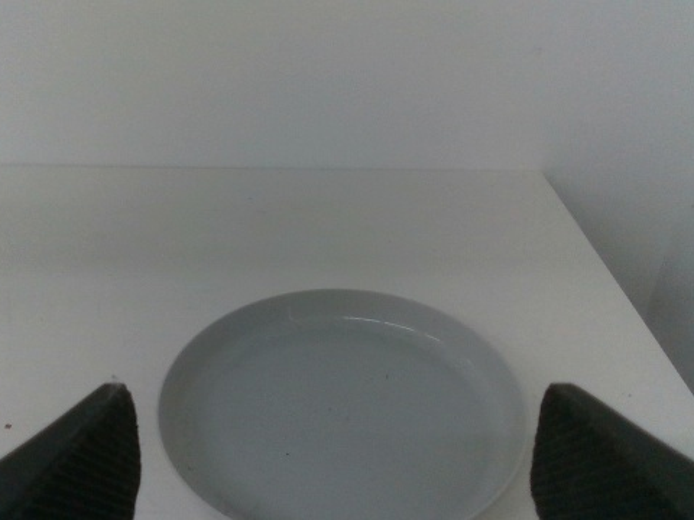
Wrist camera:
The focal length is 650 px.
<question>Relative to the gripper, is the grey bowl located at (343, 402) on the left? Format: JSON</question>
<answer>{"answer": false}</answer>
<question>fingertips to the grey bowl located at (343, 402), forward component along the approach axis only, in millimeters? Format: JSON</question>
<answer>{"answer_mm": 206}</answer>
